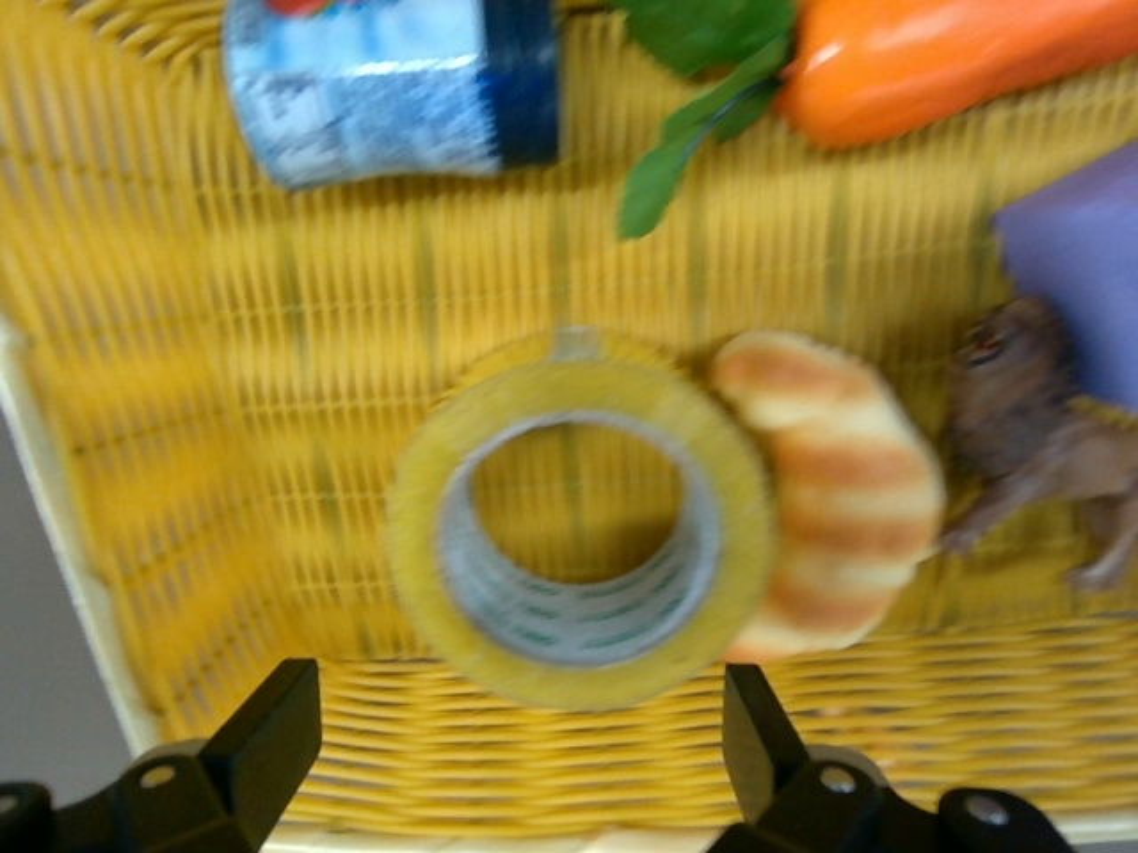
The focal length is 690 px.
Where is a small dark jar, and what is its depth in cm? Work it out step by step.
Pixel: (392, 86)
Edges: (230, 95), (559, 95)
Size in the image = 559 - 230 = 329 px
Physical size: about 8.1 cm
Distance from the camera = focal length * physical size / size in the image = 690 * 8.1 / 329 = 17.0 cm
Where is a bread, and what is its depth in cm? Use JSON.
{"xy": [836, 498], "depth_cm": 20.6}
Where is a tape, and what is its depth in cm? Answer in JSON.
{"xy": [580, 518], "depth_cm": 24.8}
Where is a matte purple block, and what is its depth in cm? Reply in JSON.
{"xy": [1085, 258], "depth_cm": 18.0}
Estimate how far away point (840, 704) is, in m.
0.239
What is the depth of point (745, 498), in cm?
19.2
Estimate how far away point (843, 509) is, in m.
0.206
